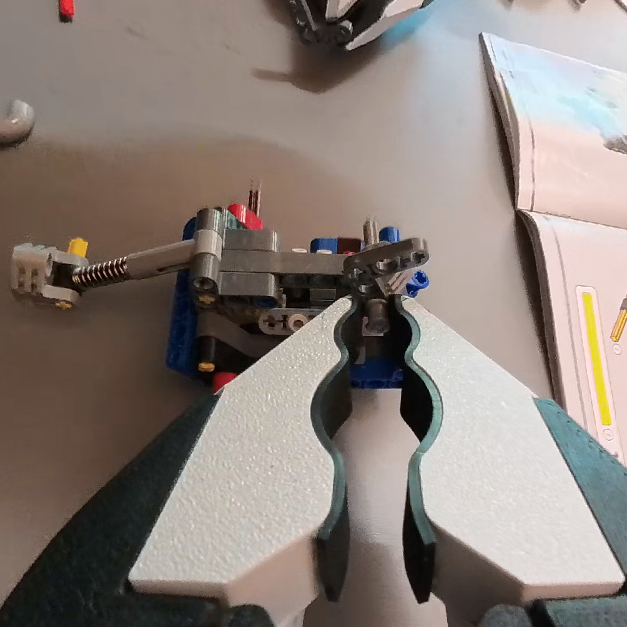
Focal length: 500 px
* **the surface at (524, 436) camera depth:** 8 cm
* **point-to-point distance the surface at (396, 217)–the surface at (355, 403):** 9 cm
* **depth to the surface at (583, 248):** 21 cm
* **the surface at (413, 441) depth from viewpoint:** 17 cm
